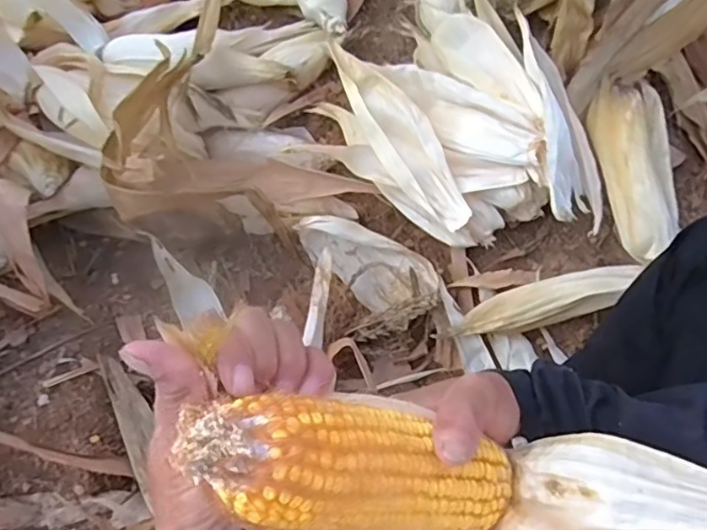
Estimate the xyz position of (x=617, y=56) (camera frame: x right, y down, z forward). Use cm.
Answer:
(27.4, -21.6, 59.0)

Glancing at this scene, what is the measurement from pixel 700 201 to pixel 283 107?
0.47 meters

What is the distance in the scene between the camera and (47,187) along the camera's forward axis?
2.031 feet

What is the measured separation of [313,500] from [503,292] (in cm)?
41.0

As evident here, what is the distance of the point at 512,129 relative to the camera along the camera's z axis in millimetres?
544

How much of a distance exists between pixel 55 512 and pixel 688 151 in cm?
77.3

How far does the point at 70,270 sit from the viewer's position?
2.217 ft

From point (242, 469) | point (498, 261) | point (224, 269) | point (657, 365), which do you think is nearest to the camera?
point (242, 469)

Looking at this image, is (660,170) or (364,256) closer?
(660,170)

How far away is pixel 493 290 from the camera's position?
597mm

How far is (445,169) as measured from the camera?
1.812 feet

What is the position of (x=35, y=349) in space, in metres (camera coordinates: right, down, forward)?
(-0.340, 0.090, 0.617)

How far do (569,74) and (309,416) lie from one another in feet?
1.58

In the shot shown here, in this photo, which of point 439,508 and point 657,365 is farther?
point 657,365

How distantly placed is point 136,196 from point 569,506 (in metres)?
0.41

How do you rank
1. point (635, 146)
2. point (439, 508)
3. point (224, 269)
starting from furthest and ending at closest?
point (224, 269) > point (635, 146) > point (439, 508)

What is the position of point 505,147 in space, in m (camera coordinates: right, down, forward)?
(0.146, -0.113, 0.547)

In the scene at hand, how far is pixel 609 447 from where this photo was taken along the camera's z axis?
0.951ft

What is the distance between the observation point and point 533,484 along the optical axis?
0.29 m

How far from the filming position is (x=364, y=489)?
0.23 metres

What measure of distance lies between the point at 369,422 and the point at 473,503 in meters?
0.07

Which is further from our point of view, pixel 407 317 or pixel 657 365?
pixel 407 317

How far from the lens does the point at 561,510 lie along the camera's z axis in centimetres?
28.3
